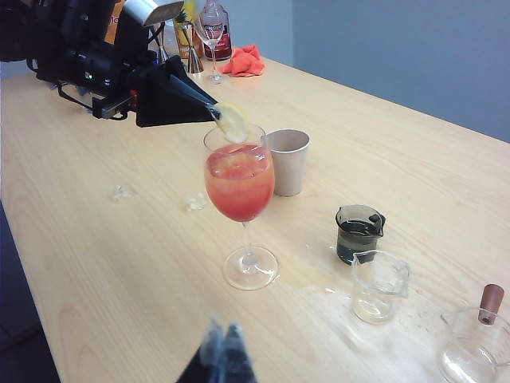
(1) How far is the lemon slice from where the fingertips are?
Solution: 12.2 in
